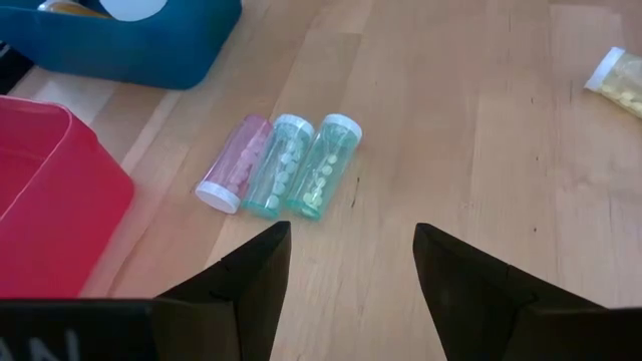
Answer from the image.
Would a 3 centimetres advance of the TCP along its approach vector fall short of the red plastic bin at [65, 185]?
yes
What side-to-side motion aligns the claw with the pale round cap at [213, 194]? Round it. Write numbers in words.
seven centimetres left
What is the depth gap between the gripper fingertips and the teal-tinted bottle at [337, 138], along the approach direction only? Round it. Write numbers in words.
ten centimetres
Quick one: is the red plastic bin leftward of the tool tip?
yes
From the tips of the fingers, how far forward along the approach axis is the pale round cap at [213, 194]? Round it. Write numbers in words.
eight centimetres
